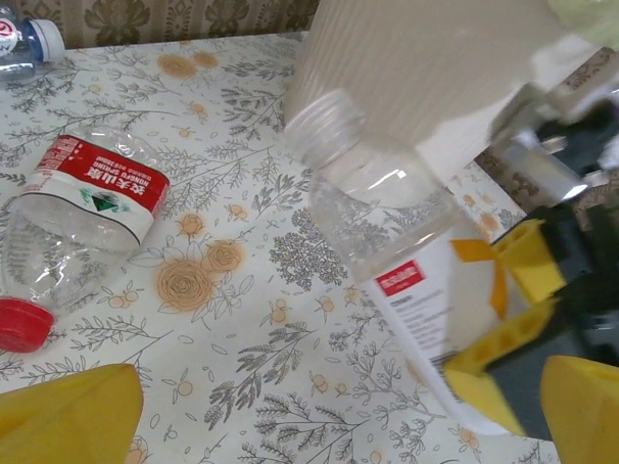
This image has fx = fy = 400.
Suppose a fan blew on the red-label bottle at (x=87, y=207) from the side that faces the centre of the picture. Which way would it get pushed, right or left?
(a) left
(b) right
=> a
Starting at the camera, which would the arm touch after the longer straight move, the white-label bottle at (x=373, y=193) or the red-label bottle at (x=87, y=207)?
(a) the red-label bottle
(b) the white-label bottle
=> a
Pick the item nearer the photo's right edge: the white-label bottle at (x=373, y=193) or the red-label bottle at (x=87, y=207)?
(a) the red-label bottle
(b) the white-label bottle
=> b
